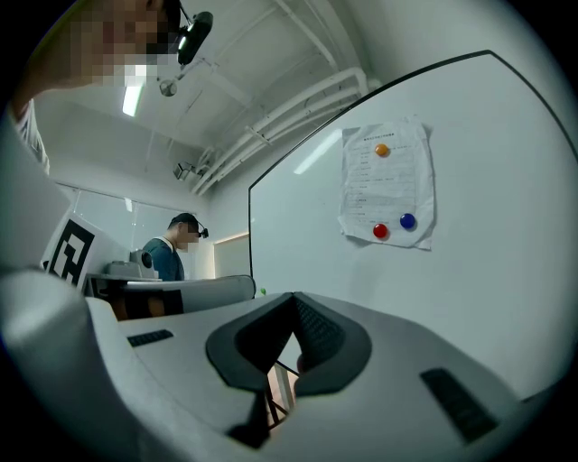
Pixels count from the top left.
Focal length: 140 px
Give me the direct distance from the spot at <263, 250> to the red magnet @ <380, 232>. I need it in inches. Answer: 18.1 inches
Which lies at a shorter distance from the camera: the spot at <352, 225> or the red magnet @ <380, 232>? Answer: the red magnet @ <380, 232>
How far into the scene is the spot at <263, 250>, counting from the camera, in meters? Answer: 0.585 meters
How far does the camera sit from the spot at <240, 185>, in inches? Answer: 90.2 inches
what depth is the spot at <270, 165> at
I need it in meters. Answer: 1.876 meters
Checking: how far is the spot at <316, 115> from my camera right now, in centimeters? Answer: 134.2 centimeters
